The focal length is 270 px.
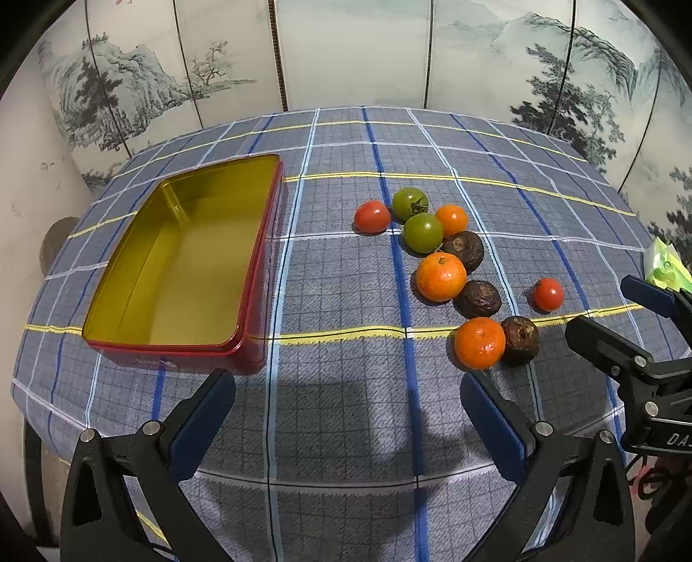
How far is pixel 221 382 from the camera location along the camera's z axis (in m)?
0.091

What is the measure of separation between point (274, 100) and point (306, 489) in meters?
1.031

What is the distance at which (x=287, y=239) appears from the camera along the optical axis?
0.256 meters

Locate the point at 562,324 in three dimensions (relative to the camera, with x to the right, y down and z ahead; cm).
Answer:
(20.6, 3.0, 19.0)

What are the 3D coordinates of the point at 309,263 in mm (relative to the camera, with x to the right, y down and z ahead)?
(-34, -26, 238)

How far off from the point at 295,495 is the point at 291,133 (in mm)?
516

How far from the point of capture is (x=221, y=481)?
0.132m

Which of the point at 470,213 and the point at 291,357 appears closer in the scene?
the point at 291,357

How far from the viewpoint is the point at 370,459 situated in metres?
0.144

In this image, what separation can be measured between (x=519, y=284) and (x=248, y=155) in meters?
0.427

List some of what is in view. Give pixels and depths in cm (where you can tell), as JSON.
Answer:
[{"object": "red tin", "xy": [182, 255], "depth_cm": 25.1}, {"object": "painted folding screen", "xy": [346, 52]}, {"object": "blue plaid cloth", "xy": [346, 303], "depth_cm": 21.2}]

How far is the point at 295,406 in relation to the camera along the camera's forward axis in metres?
0.166

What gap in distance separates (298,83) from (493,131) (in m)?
0.640

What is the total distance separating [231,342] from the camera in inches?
5.62

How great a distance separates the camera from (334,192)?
0.978 ft

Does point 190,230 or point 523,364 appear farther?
point 190,230

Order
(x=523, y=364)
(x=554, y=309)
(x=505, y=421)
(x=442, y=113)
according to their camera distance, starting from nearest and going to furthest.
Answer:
1. (x=505, y=421)
2. (x=523, y=364)
3. (x=554, y=309)
4. (x=442, y=113)

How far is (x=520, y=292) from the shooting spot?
21.1cm
